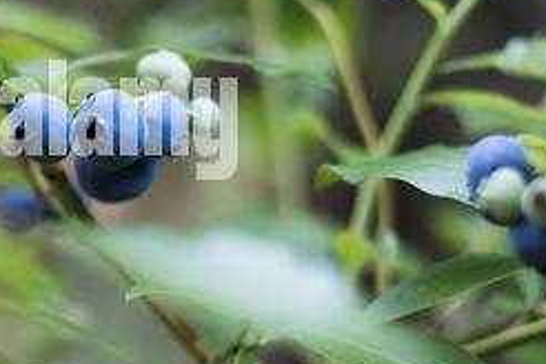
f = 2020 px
Along the camera's viewing axis, the green leaf located at 298,305 is one hundred eighty millimetres out.
Measured from the camera, the cluster of berries located at 114,129 is two hundred thirty-six millimetres away.
The real-world distance between the cluster of berries located at 114,129 and the sunlit leaf located at 409,169 is approximately thirty-nine millimetres.
